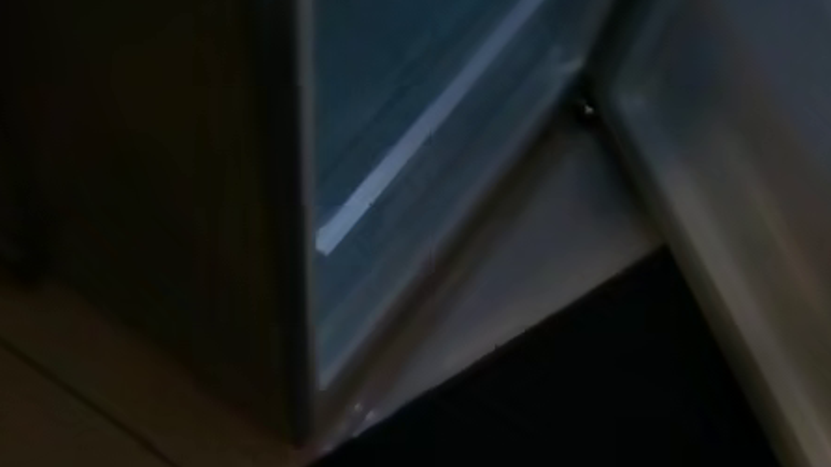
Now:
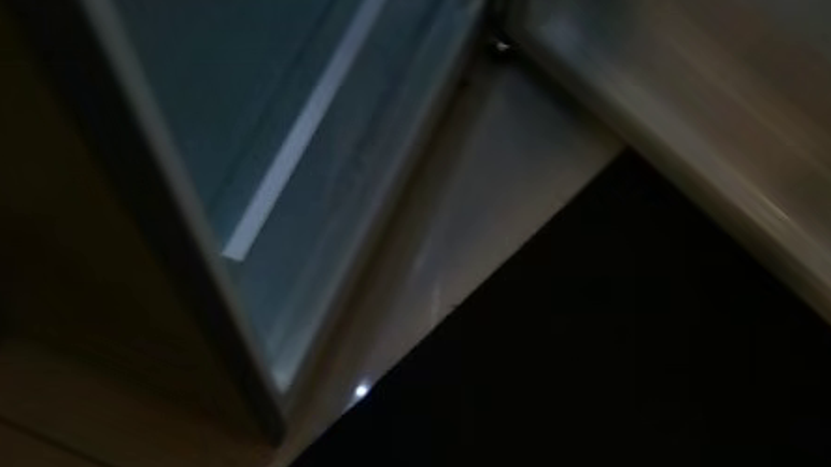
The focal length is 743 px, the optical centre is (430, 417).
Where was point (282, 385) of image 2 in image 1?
[320, 388]
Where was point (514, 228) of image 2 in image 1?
[566, 284]
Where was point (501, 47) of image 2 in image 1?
[586, 110]
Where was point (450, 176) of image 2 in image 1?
[515, 220]
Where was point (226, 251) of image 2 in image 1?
[318, 244]
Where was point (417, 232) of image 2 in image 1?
[472, 267]
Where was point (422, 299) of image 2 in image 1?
[465, 333]
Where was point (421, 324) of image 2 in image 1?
[459, 356]
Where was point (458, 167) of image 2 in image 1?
[523, 213]
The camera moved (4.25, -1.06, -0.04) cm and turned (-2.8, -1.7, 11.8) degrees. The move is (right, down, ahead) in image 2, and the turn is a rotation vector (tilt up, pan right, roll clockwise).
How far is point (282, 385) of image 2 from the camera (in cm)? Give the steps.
Match in image 1: (320, 388)
Lens distortion: small
Without the rotation = (320, 388) rotated by (2.8, 1.7, -11.8) degrees = (335, 373)
Shift in x = 335 - 282 = 53 px
Pixels from centre = 335 - 430 = -95 px
Depth = (focal length × move right - pixels from centre × move ahead) / shift = (743 × 4.25 - (-95) × (-0.04)) / 53 = (3157.75 - 3.8) / 53 = 3153.95 / 53 = 59.5 cm
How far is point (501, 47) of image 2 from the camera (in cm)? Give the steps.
Match in image 1: (586, 110)
Lens distortion: small
Without the rotation = (586, 110) rotated by (2.8, 1.7, -11.8) degrees = (541, 36)
Shift in x = 541 - 501 = 40 px
Pixels from centre = 541 - 430 = 111 px
Depth = (focal length × move right - pixels from centre × move ahead) / shift = (743 × 4.25 - 111 × (-0.04)) / 40 = (3157.75 - (-4.44)) / 40 = 3162.19 / 40 = 79.1 cm
